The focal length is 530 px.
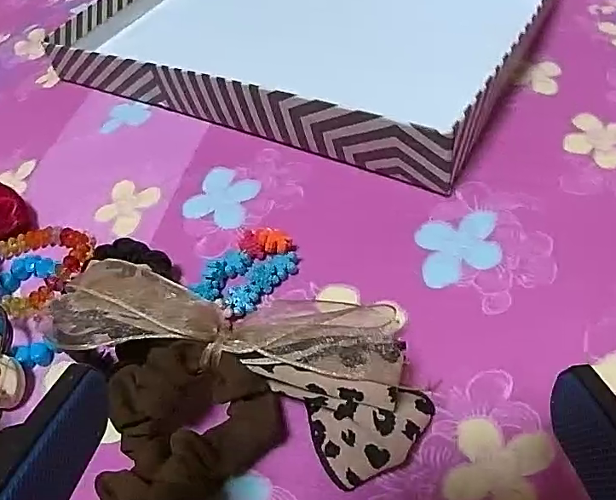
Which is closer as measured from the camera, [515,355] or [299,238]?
[515,355]

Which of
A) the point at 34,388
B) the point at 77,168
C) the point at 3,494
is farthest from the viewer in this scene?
the point at 77,168

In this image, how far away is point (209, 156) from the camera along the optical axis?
278 millimetres

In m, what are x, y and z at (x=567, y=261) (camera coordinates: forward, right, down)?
(0.198, 0.106, 0.006)

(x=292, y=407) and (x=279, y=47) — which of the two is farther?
(x=279, y=47)

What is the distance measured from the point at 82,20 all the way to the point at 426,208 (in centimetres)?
32.4

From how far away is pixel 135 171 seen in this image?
0.28 m

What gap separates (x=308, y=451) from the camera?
17.2 cm

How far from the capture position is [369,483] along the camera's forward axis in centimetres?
16.1

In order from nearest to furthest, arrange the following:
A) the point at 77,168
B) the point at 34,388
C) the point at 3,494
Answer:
the point at 3,494
the point at 34,388
the point at 77,168

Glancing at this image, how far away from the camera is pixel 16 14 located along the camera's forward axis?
21.00 inches

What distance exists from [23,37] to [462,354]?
48.4 centimetres

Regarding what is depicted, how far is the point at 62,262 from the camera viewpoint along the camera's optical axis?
0.762 feet

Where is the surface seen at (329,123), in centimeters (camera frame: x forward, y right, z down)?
(23.6, 1.0, -5.8)

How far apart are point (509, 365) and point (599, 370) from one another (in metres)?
0.03

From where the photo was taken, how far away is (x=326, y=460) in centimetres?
16.2

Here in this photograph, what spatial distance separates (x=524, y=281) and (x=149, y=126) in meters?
0.23

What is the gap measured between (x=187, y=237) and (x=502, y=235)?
14.2 cm

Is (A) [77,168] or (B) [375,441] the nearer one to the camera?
(B) [375,441]

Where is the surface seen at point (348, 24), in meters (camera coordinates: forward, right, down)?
(0.339, 0.027, -0.156)

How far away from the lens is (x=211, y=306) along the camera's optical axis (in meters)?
0.17

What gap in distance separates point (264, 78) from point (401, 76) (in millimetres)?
85

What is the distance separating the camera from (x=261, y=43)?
34.3 centimetres
